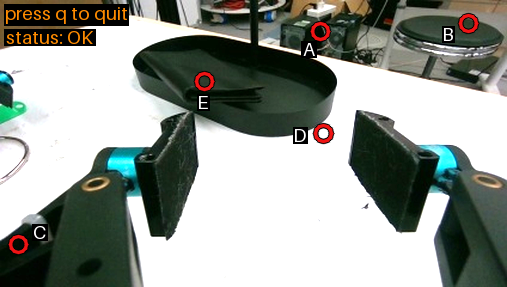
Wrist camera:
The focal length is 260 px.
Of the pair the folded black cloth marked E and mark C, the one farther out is the folded black cloth marked E.
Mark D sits 27.5 centimetres from the camera.
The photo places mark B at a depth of 91.1 centimetres.
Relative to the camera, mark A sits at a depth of 161.4 centimetres.
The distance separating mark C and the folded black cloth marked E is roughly 22.5 centimetres.
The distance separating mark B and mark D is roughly 102.0 centimetres.
